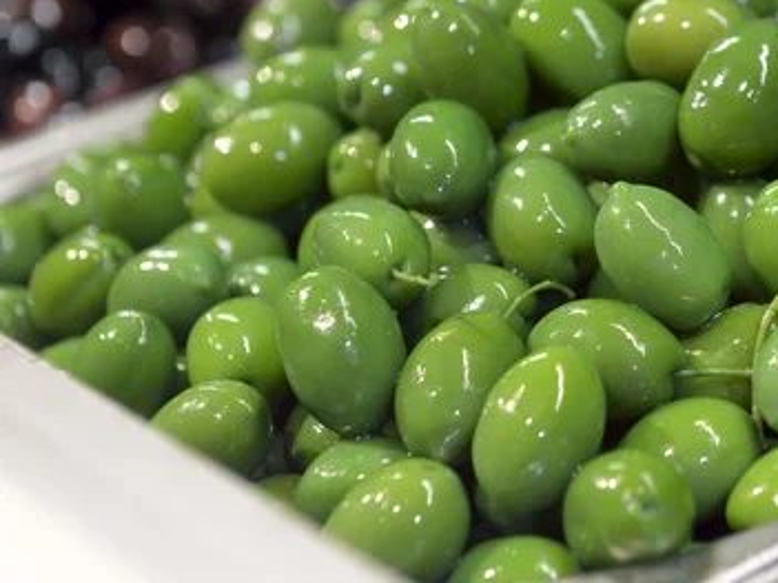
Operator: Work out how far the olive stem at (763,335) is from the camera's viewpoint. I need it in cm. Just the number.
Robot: 40.8
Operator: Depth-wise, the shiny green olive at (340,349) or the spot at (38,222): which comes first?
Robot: shiny green olive at (340,349)
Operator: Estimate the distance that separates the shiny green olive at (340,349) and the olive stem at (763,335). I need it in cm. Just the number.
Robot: 7.3
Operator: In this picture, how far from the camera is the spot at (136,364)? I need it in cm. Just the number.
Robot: 42.6
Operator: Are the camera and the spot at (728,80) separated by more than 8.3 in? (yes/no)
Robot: Yes.
